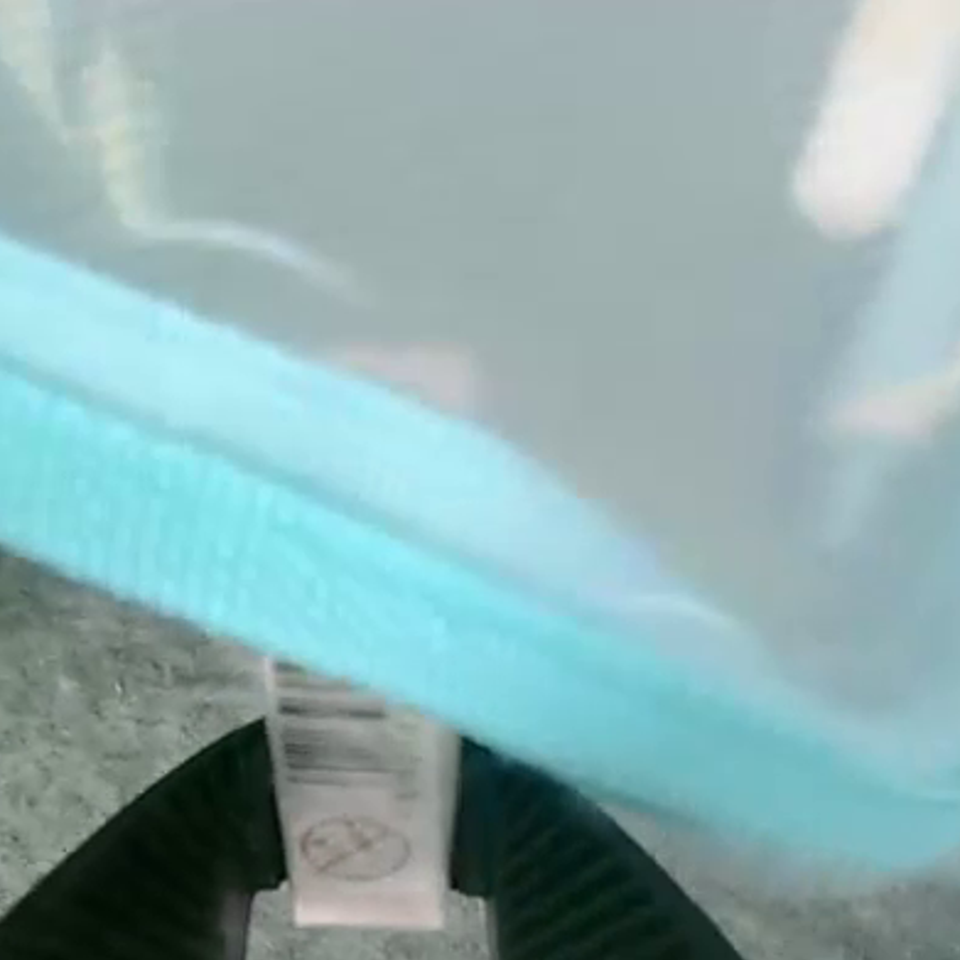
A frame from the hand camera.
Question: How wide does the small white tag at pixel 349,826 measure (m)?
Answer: 0.018 meters wide.

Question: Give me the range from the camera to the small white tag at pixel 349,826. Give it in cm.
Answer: Close to 11.4 centimeters.

